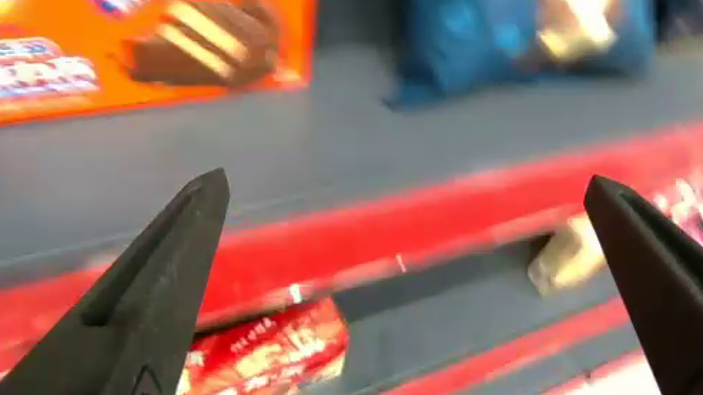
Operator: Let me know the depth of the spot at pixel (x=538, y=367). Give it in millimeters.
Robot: around 683 mm
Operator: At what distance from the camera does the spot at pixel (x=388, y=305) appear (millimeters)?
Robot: around 643 mm
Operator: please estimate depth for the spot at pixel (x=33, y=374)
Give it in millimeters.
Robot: around 68 mm
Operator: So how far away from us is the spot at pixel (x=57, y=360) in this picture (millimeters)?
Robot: around 70 mm
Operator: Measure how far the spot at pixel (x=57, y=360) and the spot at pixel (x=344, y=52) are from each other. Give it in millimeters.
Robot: around 275 mm
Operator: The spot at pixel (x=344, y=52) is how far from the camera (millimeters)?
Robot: around 314 mm
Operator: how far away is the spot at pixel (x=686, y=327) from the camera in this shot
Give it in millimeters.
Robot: around 78 mm
